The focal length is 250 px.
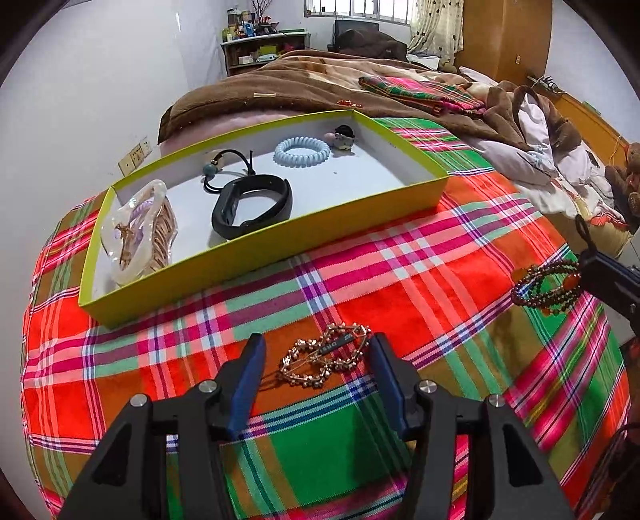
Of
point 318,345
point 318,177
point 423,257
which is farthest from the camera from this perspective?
point 318,177

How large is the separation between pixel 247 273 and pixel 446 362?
0.13 meters

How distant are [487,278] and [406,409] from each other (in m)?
0.12

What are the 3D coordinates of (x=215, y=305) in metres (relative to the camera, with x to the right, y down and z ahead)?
(-0.059, 0.018, 0.135)

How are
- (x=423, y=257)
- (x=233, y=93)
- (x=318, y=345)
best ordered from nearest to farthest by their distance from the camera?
(x=318, y=345) → (x=423, y=257) → (x=233, y=93)

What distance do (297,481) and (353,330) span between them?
0.08 metres

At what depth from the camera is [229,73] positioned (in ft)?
4.96

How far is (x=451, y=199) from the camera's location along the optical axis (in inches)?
7.47

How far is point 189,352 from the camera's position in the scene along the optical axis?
0.390 feet

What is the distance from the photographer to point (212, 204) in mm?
186

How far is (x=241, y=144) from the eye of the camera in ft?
0.71

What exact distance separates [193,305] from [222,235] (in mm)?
49

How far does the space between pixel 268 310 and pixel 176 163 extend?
18.4 centimetres

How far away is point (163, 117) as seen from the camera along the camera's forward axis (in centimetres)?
35.0

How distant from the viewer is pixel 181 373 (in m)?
0.11

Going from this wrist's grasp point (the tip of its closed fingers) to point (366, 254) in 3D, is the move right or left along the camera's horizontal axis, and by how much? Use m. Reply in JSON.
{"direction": "right", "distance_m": 0.033}

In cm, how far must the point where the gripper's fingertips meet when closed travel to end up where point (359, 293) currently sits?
3.6

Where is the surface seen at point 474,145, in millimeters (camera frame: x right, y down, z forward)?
(341, -279, 395)

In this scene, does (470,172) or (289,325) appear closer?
(289,325)

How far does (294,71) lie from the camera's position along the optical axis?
1.574ft

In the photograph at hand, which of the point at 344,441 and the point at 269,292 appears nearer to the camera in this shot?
the point at 344,441

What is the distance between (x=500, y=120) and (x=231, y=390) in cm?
86.6

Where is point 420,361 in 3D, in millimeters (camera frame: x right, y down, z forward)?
(55, 46, 117)

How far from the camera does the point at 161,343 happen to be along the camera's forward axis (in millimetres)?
120

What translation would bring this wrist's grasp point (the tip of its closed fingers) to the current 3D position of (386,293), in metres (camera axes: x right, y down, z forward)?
(0.041, -0.024, 0.009)

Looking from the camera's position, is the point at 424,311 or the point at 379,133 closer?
the point at 424,311

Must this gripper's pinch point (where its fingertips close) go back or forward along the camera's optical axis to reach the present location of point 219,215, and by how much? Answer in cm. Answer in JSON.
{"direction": "forward", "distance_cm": 2.1}
